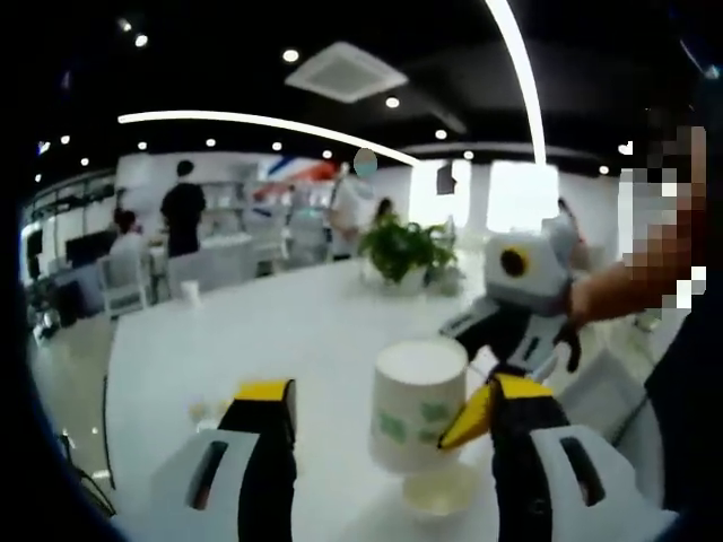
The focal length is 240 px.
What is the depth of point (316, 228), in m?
3.03
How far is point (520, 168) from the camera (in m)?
4.33
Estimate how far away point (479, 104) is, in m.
2.68
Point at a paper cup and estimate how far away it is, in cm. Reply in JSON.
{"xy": [418, 400], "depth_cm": 10.7}
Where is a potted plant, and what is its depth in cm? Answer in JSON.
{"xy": [402, 251], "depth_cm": 83.8}
